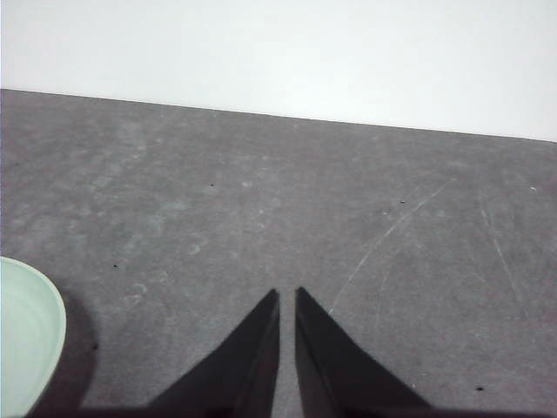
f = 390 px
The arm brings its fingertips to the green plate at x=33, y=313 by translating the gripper 16.8 centimeters to the left, 8.8 centimeters down and 11.5 centimeters forward.
